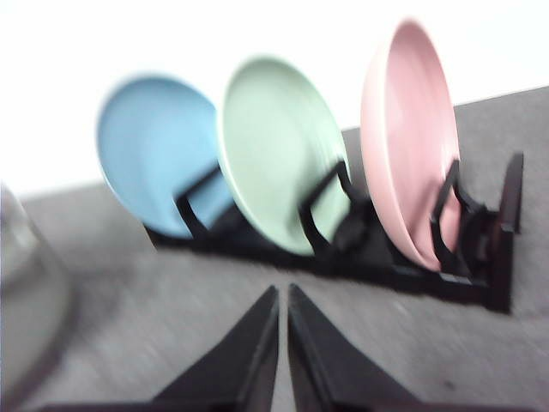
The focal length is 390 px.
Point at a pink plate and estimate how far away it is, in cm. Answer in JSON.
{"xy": [408, 136], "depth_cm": 35.7}
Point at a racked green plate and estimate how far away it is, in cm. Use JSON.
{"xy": [280, 150], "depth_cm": 41.1}
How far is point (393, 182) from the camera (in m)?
0.253
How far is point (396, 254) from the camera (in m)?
0.344
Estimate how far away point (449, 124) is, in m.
0.396
